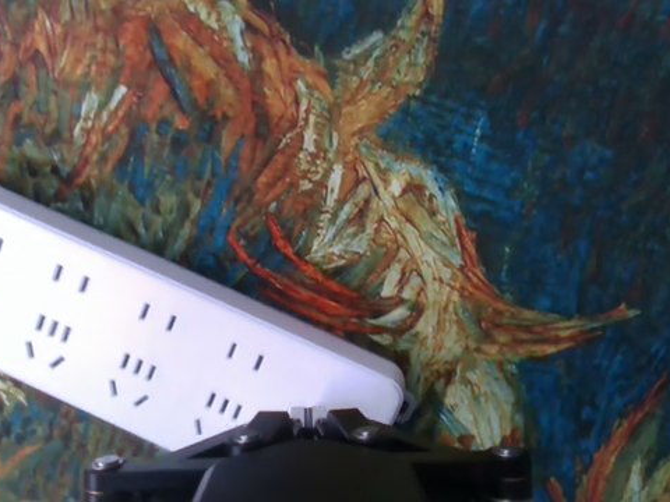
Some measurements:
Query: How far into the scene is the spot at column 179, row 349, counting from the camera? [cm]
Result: 26.3
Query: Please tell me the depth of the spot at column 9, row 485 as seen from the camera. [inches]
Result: 13.4
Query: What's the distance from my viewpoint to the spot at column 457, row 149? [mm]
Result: 262
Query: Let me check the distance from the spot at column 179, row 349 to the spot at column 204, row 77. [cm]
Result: 14.1
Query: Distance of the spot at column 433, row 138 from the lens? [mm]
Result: 262
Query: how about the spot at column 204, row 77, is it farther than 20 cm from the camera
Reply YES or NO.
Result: YES
